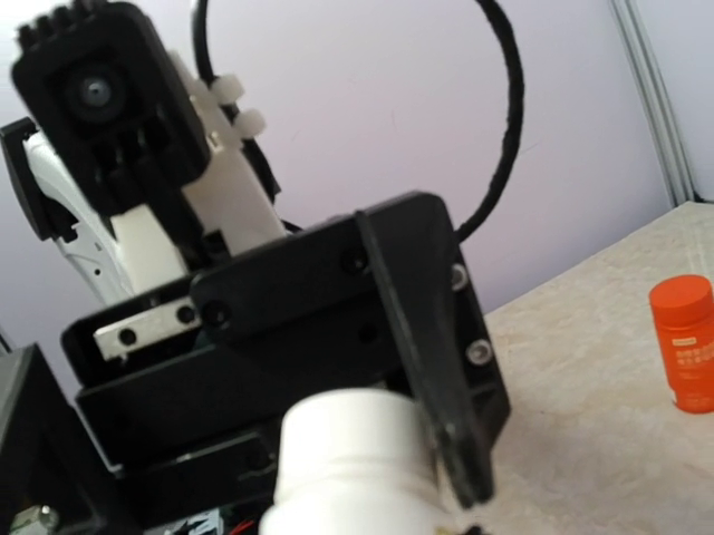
Given the spot at [336, 124] and the spot at [369, 302], return the one closer to the camera.

the spot at [369, 302]

how far away is the spot at [353, 356] from the camera in this shot
No need to be exact. Write numbers in words.

six inches

The spot at [563, 219] — depth? No need to be exact. Write numbers in words.

thirty-three inches

In this picture, how far from the camera is the spot at [17, 347]? No need to be exact. Write numbers in words.

twenty-seven inches

Work out how far the spot at [239, 362] is from the camera's viewpoint. No need to be exact. Write numbers in words.

five inches

please estimate depth for the spot at [372, 103]
No need to be exact. Write numbers in words.

twenty-nine inches

